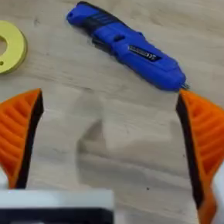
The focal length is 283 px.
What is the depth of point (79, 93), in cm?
44.6
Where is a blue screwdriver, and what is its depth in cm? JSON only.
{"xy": [126, 47], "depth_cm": 41.9}
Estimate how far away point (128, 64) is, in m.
0.430
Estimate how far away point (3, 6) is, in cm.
47.5
